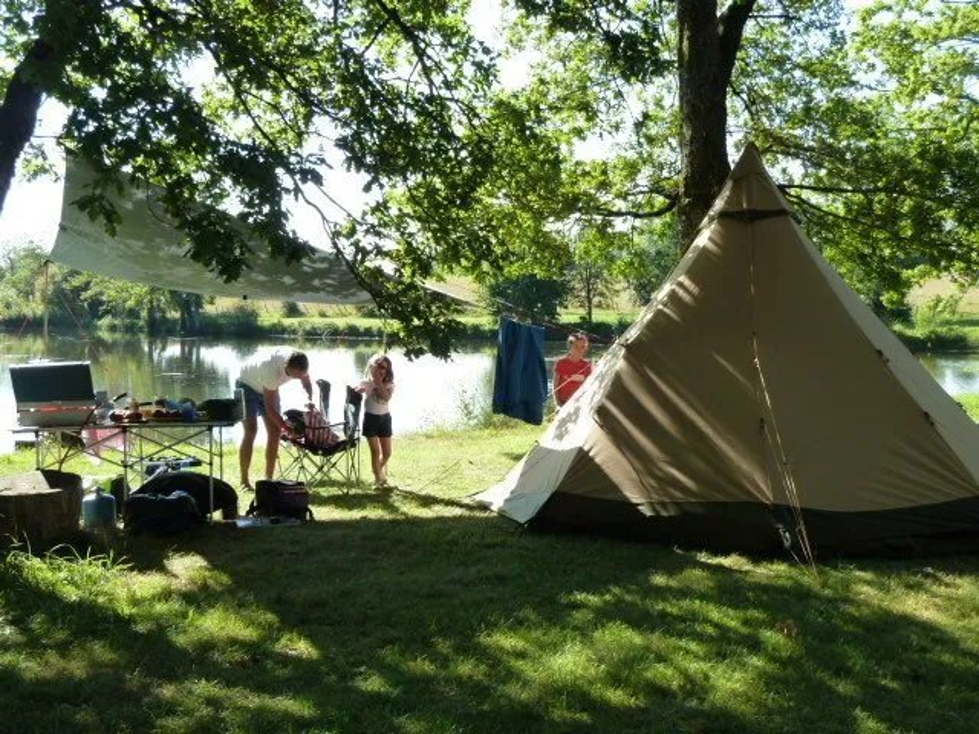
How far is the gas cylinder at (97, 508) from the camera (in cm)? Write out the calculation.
Opposite edges: (97, 486), (97, 530)
Real span ≈ 25.6 cm
Span in pixels = 530 − 486 = 44 px
Focal length ≈ 980 px
Depth = focal length × real span ÷ span in pixels = 980 × 25.6 ÷ 44 = 570.2 cm
